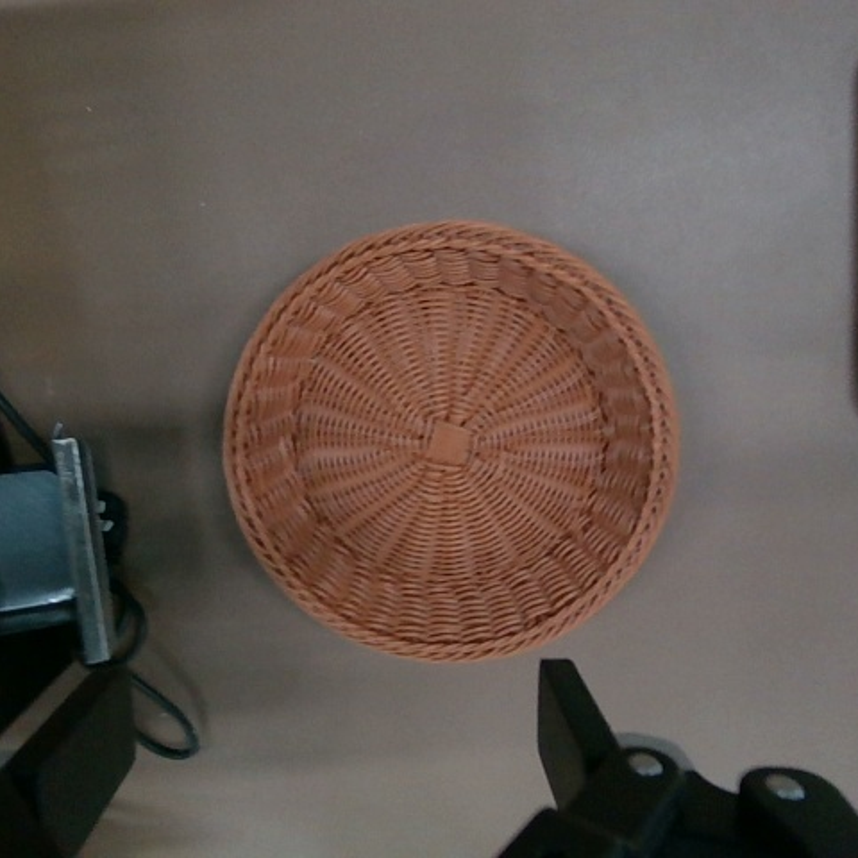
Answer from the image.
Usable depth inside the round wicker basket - 0.045 meters
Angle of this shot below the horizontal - 77°
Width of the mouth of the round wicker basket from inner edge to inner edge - 0.274 meters
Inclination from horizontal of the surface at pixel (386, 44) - 0°
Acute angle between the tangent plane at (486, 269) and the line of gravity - 27°
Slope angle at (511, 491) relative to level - 2°
